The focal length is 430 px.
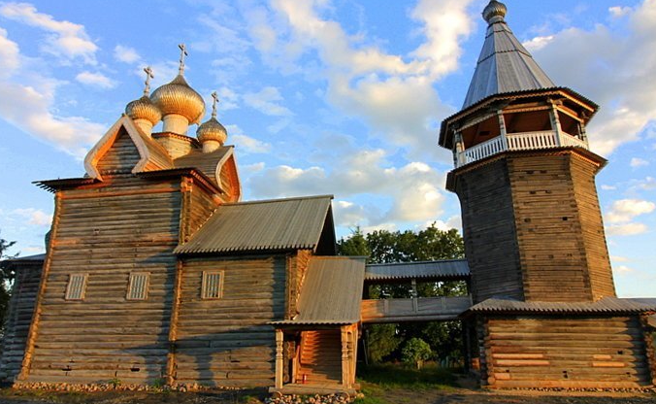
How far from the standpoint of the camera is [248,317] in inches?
639

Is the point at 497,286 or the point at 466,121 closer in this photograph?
the point at 497,286

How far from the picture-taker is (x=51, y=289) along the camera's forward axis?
17.9 m

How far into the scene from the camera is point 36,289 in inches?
752

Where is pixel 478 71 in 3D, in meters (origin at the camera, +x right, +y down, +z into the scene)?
(7.83, -6.76, 21.83)

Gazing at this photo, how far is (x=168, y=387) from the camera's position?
1561cm

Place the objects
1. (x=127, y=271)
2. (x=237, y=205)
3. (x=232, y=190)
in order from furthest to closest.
1. (x=232, y=190)
2. (x=237, y=205)
3. (x=127, y=271)

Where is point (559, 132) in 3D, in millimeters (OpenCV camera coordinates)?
(9648, -2887, 17407)

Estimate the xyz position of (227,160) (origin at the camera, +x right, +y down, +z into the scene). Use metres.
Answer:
(-5.67, -2.34, 24.68)

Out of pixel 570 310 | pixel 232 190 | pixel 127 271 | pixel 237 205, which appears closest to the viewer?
pixel 570 310

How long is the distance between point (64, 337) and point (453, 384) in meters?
15.3

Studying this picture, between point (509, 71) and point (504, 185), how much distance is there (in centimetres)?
635

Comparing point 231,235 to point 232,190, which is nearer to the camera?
point 231,235

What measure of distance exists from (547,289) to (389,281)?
6821mm

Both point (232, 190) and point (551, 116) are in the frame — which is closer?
point (551, 116)

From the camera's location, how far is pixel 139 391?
1535 centimetres

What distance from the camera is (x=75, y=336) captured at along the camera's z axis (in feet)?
56.2

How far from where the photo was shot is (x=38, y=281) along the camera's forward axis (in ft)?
63.2

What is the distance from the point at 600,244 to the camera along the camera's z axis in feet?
55.3

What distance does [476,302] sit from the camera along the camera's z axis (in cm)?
1747

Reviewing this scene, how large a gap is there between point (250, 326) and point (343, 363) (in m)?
3.87

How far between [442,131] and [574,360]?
11342 mm

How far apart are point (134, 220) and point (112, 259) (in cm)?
175
